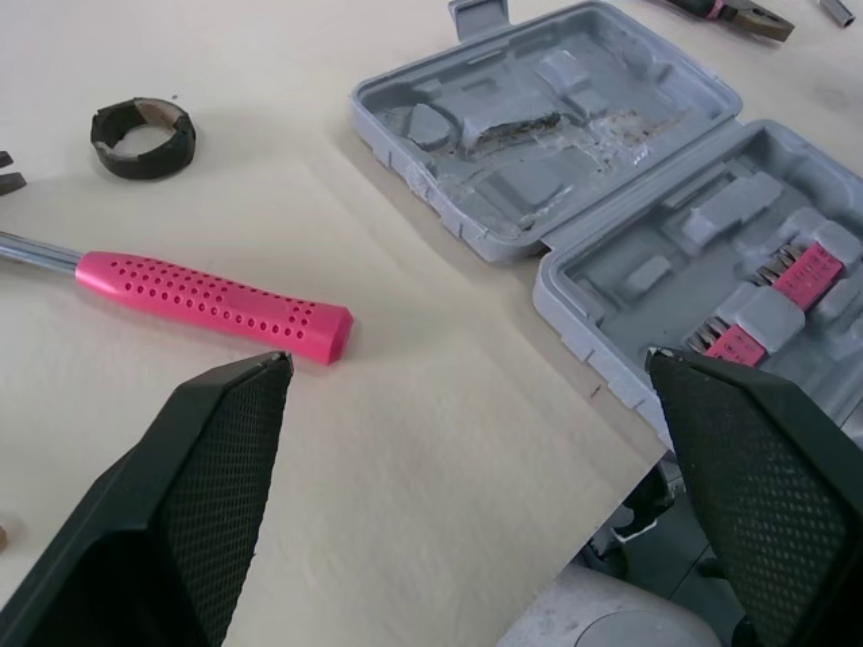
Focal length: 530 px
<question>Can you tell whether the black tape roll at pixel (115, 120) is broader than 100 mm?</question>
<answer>No.</answer>
